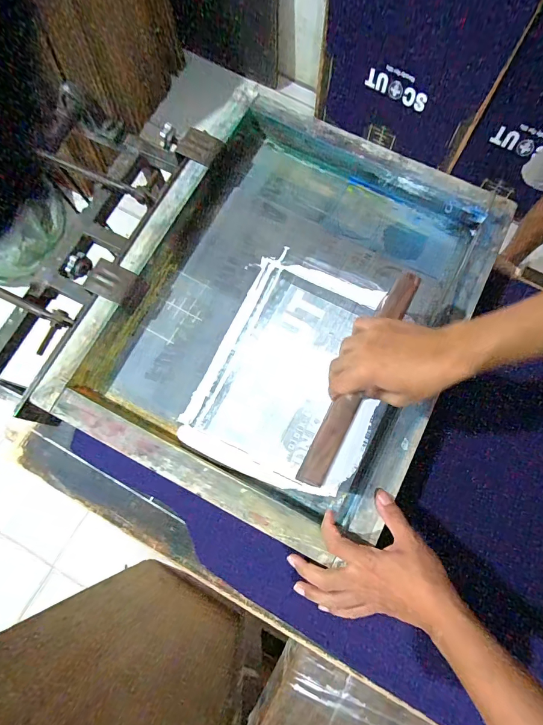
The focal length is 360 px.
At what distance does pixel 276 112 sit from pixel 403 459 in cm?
56.1

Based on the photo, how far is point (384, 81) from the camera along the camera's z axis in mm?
1354

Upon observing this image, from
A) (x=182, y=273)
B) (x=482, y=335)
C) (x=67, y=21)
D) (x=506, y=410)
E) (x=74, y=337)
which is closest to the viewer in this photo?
(x=482, y=335)

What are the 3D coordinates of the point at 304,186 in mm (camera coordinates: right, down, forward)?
(57, -281, 612)

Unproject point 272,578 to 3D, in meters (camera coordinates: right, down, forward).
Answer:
(0.002, 0.281, 0.448)

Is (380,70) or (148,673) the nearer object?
(148,673)

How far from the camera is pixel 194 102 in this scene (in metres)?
1.846

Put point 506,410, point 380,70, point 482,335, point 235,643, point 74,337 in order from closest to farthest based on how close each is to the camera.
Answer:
point 482,335
point 506,410
point 74,337
point 235,643
point 380,70

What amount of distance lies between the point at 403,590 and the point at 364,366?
237 mm

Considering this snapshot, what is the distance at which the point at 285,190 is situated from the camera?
61.0 cm

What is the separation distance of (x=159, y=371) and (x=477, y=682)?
0.496 meters

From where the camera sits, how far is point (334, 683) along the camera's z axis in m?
0.430

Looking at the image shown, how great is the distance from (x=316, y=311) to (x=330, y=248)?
10.8 cm

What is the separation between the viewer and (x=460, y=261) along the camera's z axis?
552mm

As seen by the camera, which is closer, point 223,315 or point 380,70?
point 223,315

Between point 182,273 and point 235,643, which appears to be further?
point 235,643

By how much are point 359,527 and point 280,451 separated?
14.0 centimetres

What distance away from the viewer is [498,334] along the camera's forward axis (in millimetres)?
316

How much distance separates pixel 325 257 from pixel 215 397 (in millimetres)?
272

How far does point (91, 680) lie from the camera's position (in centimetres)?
56.2

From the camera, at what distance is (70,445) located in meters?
0.511

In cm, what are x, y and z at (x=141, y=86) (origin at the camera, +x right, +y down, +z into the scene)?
(-55.5, -118.8, 173.3)

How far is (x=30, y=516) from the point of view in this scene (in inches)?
51.86
